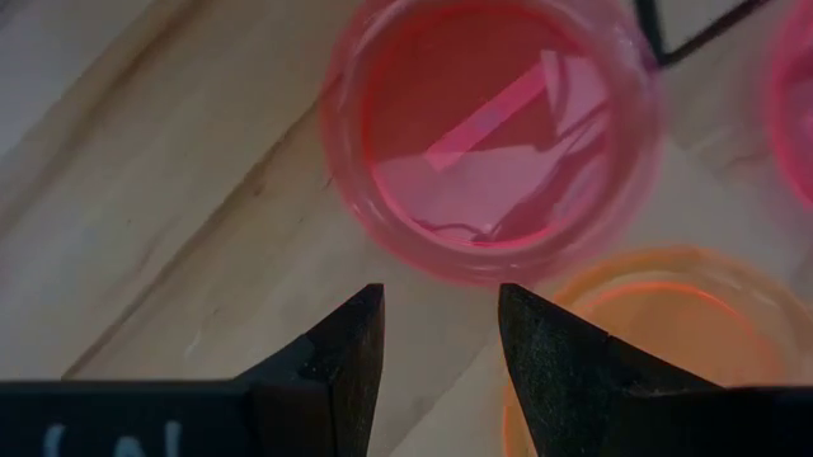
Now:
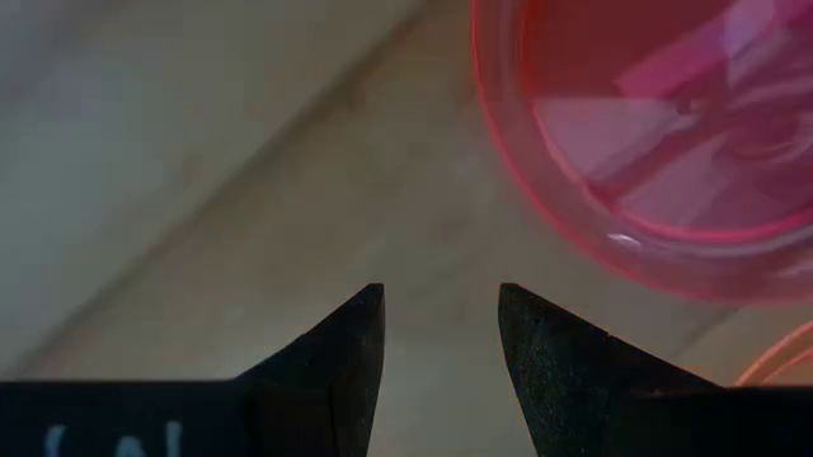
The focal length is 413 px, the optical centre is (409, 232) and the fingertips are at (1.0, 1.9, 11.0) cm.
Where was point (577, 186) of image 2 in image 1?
[411, 223]
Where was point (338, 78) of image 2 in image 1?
[245, 176]
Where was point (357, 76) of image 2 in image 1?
[258, 174]
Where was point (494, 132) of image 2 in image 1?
[348, 199]
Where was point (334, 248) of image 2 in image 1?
[255, 291]
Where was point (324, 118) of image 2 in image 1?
[239, 205]
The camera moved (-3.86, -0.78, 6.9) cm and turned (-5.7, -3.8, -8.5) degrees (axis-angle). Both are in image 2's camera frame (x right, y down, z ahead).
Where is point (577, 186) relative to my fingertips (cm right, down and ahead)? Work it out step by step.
Match in image 1: (411, 223)
Lens distortion: small
With the camera's turn undone = (411, 223) rotated by (5.7, 3.8, 8.5) degrees = (443, 184)
Parallax in x = 443 - 577 = -134 px
Pixels from centre = 443 - 409 = 34 px
Depth = (focal length * move right - pixels from centre * move ahead) / parallax = (413 * (-3.86) - 34 * 6.9) / (-134) = (-1594.18 - 234.6) / (-134) = -1828.78 / (-134) = 13.6 cm
Right of the camera = (x - centre x) * depth / focal length = (577 - 409) * 13.6 / 413 = 5.5 cm
Down from the camera = (y - centre y) * depth / focal length = (186 - 232) * 13.6 / 413 = -1.5 cm
Offset = (right, down, depth) - fingertips = (5.5, -1.5, 13.6) - (1.0, 1.9, 11.0) = (4.5, -3.4, 2.6) cm
Would closing now pinch that exact spot? no
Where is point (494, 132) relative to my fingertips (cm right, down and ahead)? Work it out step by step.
Match in image 1: (348, 199)
Lens distortion: small
With the camera's turn undone = (348, 199) rotated by (5.7, 3.8, 8.5) degrees = (384, 151)
Parallax in x = 384 - 494 = -110 px
Pixels from centre = 384 - 409 = -25 px
Depth = (focal length * move right - pixels from centre * move ahead) / parallax = (413 * (-3.86) - (-25) * 6.9) / (-110) = (-1594.18 - (-172.5)) / (-110) = -1421.68 / (-110) = 12.9 cm
Right of the camera = (x - centre x) * depth / focal length = (494 - 409) * 12.9 / 413 = 2.7 cm
Down from the camera = (y - centre y) * depth / focal length = (132 - 232) * 12.9 / 413 = -3.1 cm
Offset = (right, down, depth) - fingertips = (2.7, -3.1, 12.9) - (1.0, 1.9, 11.0) = (1.7, -5.0, 1.9) cm
Would closing now pinch that exact spot? no
